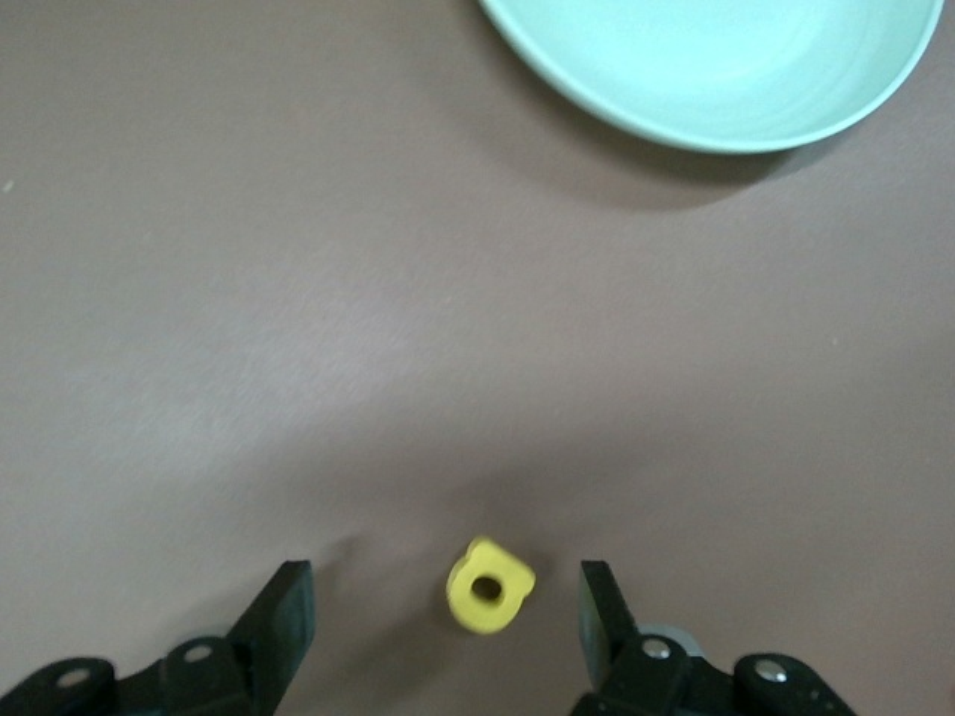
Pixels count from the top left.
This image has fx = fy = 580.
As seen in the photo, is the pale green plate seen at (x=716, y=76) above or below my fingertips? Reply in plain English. The pale green plate seen at (x=716, y=76) appears above the fingertips in the photo.
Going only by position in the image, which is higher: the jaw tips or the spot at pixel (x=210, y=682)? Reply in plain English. In the image, the jaw tips appear higher than the spot at pixel (x=210, y=682).
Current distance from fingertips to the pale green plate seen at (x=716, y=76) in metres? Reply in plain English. My estimate: 0.210m.
